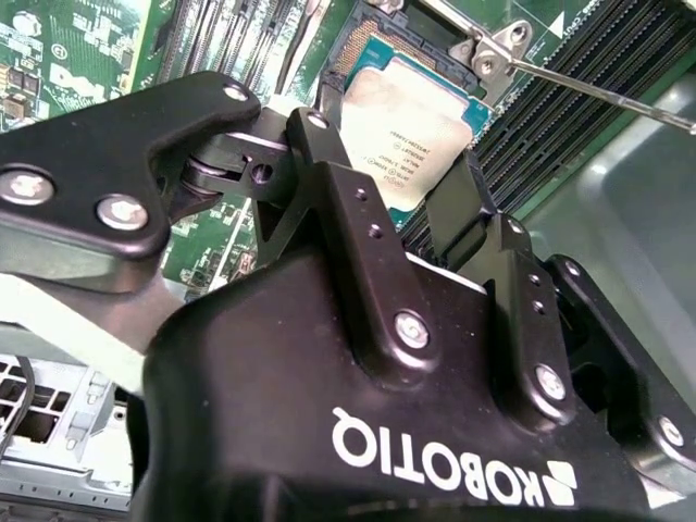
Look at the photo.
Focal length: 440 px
farther from viewpoint the cpu located at column 419, row 114 vs pixel column 15, row 333: the cpu located at column 419, row 114
farther from viewpoint pixel column 672, row 468 vs pixel column 37, row 375: pixel column 37, row 375
farther from viewpoint pixel column 387, row 307 vs pixel column 593, row 287: pixel column 593, row 287
farther from viewpoint pixel column 486, row 446 vs pixel column 52, row 437: pixel column 52, row 437
